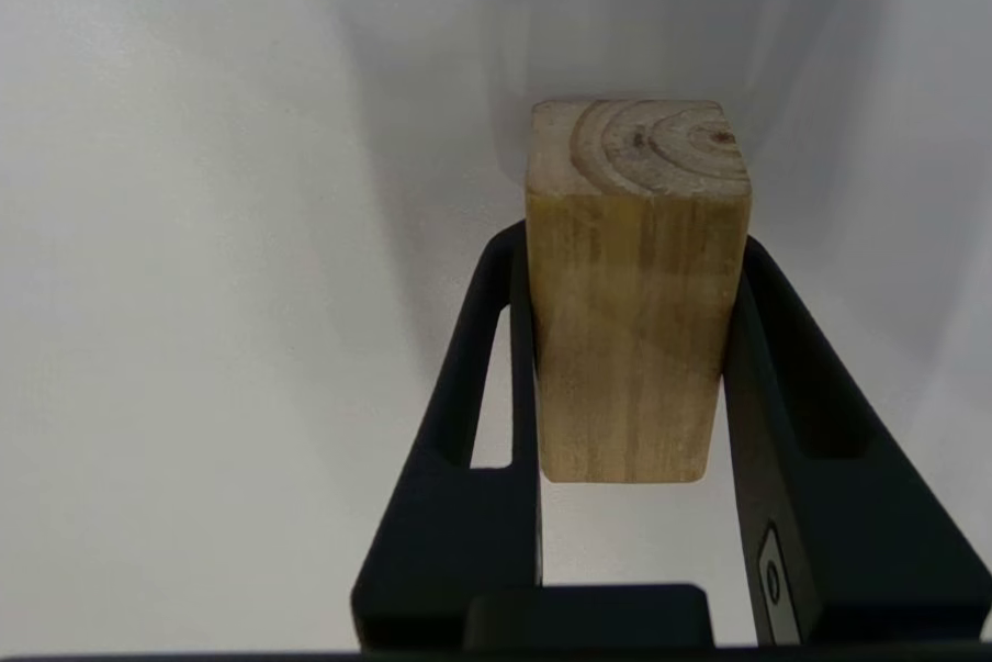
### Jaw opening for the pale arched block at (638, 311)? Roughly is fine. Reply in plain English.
The physical width of the pale arched block at (638, 311) comes out to 1in.

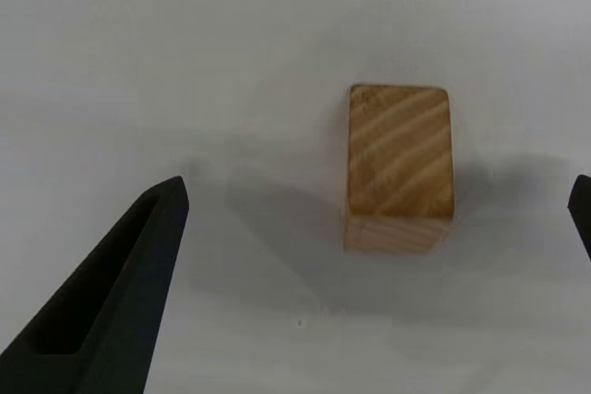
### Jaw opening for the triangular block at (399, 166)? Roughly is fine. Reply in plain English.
The physical width of the triangular block at (399, 166) comes out to 1in.

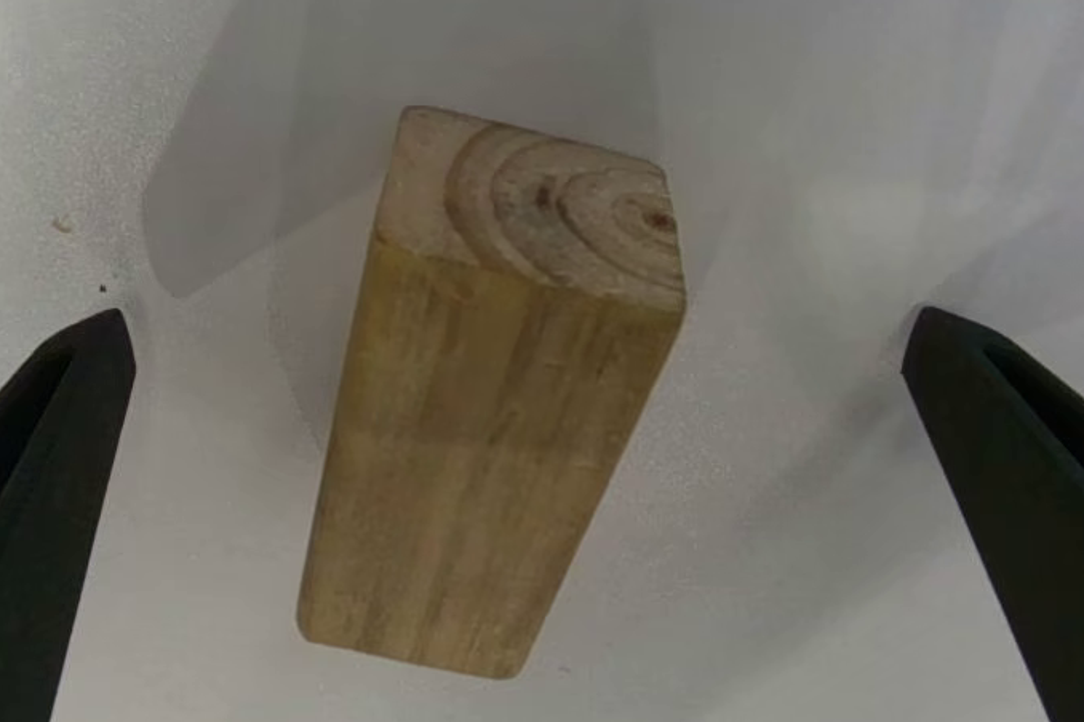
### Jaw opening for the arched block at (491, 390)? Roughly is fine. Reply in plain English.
The physical width of the arched block at (491, 390) comes out to 1in.

